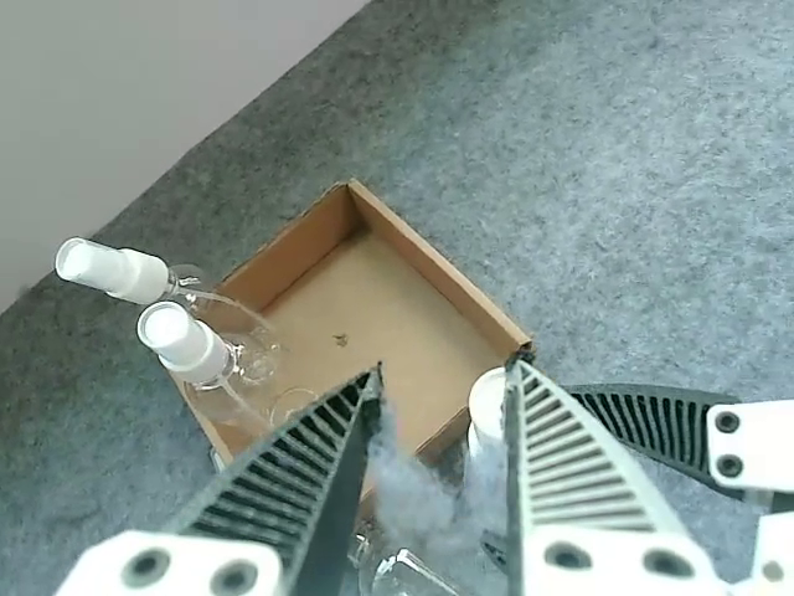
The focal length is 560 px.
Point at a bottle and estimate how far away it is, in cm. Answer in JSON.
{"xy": [225, 371], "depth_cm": 23.4}
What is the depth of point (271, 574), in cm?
7.4
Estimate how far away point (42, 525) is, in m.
0.345
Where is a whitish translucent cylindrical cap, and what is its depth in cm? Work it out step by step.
Position in the image: (130, 276)
Opposite edges: (106, 292), (117, 250)
Span in the image = sqrt((117 - 106)^2 + (292 - 250)^2) = 43 px
Real span: about 1.8 cm
Distance from the camera = focal length * real span / span in the image = 560 * 1.8 / 43 = 23.4 cm
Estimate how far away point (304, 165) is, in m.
0.413
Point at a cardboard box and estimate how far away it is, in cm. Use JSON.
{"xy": [354, 292], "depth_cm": 35.5}
